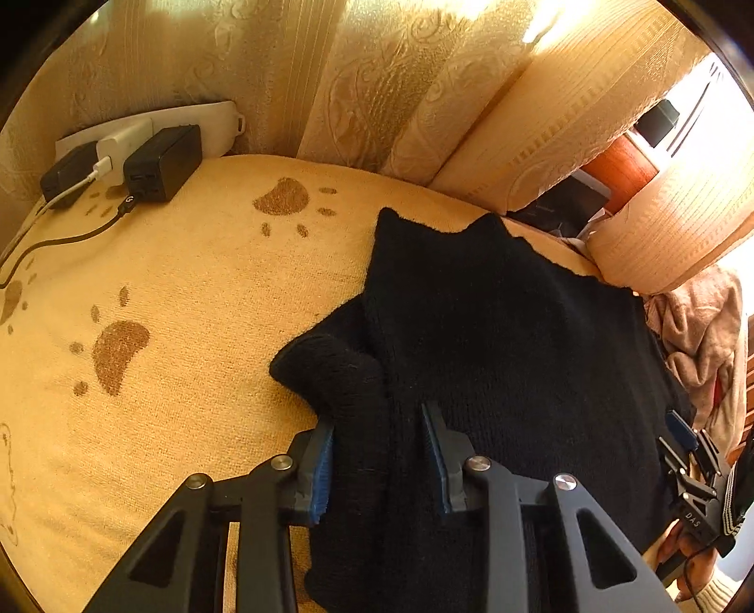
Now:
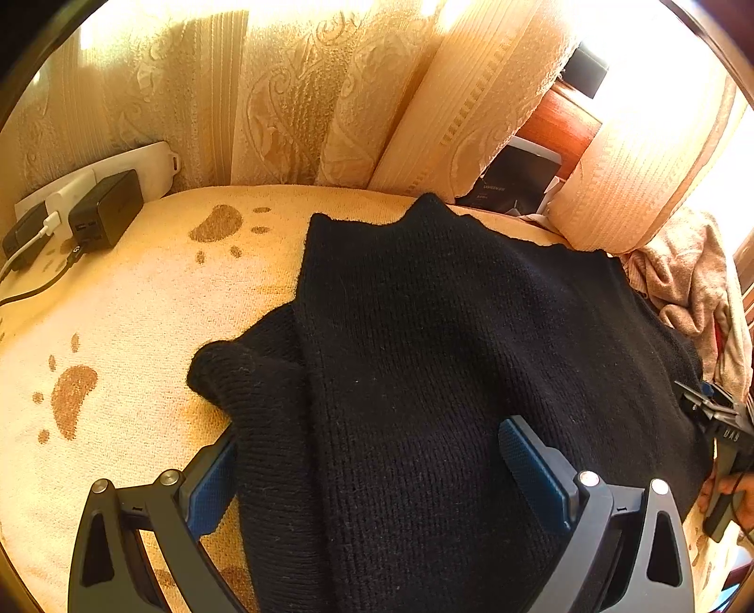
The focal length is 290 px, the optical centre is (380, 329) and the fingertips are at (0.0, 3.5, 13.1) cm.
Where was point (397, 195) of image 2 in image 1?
[455, 199]
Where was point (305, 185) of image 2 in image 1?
[370, 172]
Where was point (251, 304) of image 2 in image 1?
[317, 288]
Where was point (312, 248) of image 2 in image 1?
[381, 242]
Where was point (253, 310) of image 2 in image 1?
[318, 294]
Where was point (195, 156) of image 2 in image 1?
[263, 122]
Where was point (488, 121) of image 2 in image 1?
[558, 156]
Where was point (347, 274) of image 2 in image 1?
[412, 278]
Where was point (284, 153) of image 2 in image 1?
[357, 138]
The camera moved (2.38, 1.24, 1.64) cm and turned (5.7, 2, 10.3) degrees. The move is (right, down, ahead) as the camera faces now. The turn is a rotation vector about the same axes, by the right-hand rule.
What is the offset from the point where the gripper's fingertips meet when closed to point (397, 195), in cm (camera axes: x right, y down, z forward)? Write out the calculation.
Same point in image 1: (455, 199)
Lens distortion: too large to triangulate
Depth ≈ 21.8 cm
Right of the camera ≈ 1.4 cm
Down from the camera ≈ -10.9 cm
Offset = (right, down, depth) − fingertips = (1.4, -10.9, 21.8) − (0.0, 3.5, 13.1) = (1.4, -14.4, 8.7) cm
Would the fingertips close on that exact spot? no
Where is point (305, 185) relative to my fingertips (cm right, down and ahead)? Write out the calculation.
Same point in image 1: (370, 172)
Lens distortion: too large to triangulate
Depth ≈ 20.6 cm
Right of the camera ≈ -6.0 cm
Down from the camera ≈ -11.5 cm
Offset = (right, down, depth) − fingertips = (-6.0, -11.5, 20.6) − (0.0, 3.5, 13.1) = (-6.0, -15.0, 7.5) cm
Would the fingertips close on that exact spot? no
